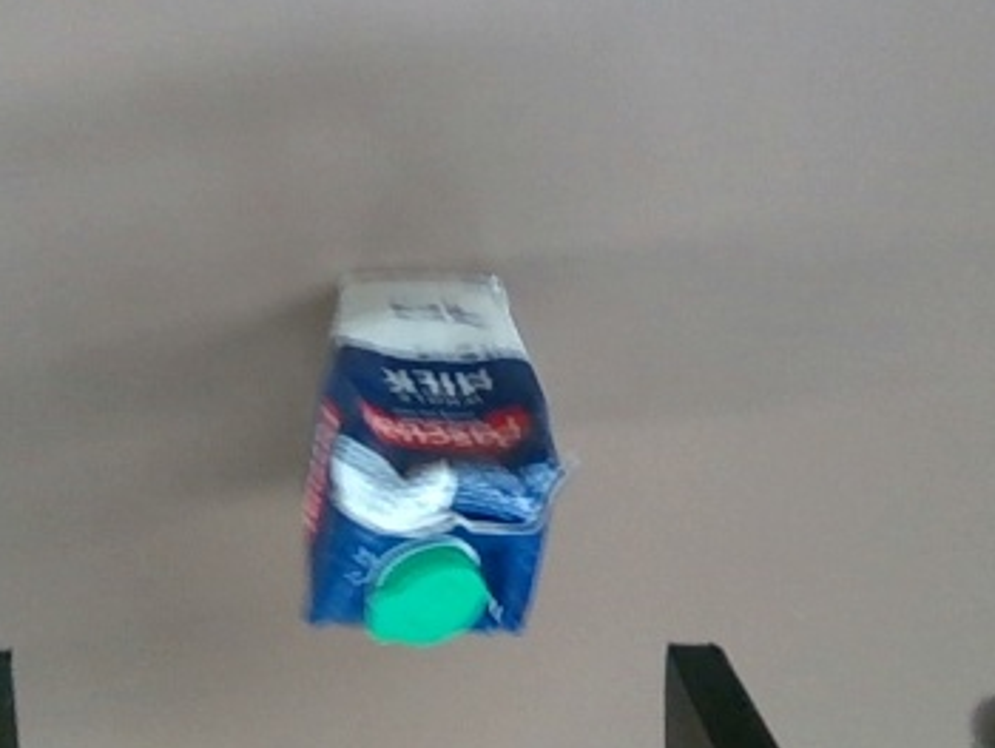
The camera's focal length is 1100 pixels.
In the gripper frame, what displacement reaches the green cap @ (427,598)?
0.016 m right / 0.054 m down / 0.146 m forward

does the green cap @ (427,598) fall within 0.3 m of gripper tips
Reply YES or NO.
YES

